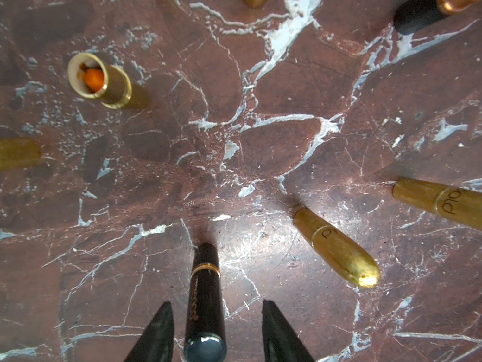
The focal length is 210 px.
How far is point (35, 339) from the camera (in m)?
0.19
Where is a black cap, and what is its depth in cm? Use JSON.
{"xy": [417, 13], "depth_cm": 12.9}
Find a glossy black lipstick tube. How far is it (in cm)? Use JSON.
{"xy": [204, 334], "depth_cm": 9.5}
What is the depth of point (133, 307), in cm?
18.3
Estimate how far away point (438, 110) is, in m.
0.16
